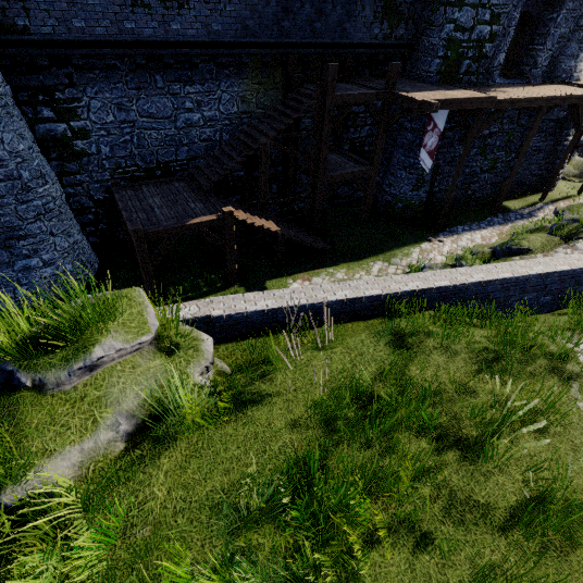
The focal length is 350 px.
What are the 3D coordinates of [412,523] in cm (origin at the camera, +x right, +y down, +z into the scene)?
(124, 239, 355)

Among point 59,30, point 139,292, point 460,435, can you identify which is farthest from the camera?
point 59,30

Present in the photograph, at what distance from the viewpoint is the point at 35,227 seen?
1127 cm

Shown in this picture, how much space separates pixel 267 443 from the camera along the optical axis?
414 cm

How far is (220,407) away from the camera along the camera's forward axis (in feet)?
14.7

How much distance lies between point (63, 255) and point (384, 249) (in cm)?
1309

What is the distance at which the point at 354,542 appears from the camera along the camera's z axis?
11.1 ft

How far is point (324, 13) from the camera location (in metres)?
14.4

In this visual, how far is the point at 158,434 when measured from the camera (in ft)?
12.8

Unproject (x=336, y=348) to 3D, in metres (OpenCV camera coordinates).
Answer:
(0.70, 0.91, 5.49)

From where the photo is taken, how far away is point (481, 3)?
15237 millimetres

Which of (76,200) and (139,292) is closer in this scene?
(139,292)

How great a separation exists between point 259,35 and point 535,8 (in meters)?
14.2

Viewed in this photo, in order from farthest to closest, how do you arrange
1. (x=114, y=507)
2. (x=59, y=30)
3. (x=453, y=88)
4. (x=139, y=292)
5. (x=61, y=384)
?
(x=453, y=88)
(x=59, y=30)
(x=139, y=292)
(x=61, y=384)
(x=114, y=507)

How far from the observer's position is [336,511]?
11.8 ft

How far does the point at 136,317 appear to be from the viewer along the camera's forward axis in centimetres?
472

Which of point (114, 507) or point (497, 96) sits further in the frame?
point (497, 96)

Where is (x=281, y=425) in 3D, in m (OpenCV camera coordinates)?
(-0.14, 1.69, 4.33)

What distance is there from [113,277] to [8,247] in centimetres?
341

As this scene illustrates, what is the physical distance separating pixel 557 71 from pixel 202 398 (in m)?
24.8

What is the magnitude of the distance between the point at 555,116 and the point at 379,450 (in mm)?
24079

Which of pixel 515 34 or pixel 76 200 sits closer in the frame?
pixel 76 200

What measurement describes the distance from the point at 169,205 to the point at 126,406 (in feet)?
31.3
